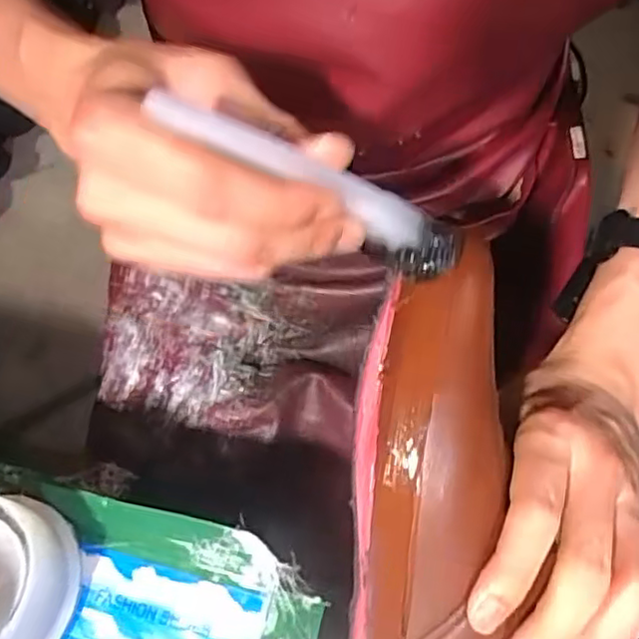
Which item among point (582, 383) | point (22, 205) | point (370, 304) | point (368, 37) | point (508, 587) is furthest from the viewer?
point (22, 205)

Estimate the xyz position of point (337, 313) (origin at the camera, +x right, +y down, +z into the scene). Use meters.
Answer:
(0.015, -0.005, 0.505)

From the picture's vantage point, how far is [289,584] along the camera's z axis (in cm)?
35.9

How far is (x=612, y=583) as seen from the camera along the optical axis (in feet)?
0.833

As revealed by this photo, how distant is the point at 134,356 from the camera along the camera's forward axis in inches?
21.19

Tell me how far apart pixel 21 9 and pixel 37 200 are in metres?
1.169

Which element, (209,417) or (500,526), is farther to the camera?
(209,417)

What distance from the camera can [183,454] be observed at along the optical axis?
513 mm

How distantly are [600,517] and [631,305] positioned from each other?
5.18 inches

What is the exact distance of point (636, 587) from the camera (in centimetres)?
25.6

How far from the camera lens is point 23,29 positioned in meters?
0.294

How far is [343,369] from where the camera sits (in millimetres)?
528

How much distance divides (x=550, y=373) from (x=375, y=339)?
11.2cm

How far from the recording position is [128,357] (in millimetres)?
540

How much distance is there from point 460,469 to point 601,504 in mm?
70

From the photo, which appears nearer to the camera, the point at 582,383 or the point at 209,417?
the point at 582,383

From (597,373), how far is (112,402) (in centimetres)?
38.6

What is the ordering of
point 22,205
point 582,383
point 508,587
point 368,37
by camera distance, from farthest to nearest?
point 22,205 > point 582,383 > point 368,37 > point 508,587

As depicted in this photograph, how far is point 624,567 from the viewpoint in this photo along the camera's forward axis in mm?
258

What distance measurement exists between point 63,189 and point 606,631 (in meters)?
1.376

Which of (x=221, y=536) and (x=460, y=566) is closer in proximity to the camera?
(x=460, y=566)

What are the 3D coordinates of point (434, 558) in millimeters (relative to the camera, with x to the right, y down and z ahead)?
(45, 94, 253)

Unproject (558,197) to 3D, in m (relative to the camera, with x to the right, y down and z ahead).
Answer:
(0.200, -0.102, 0.512)
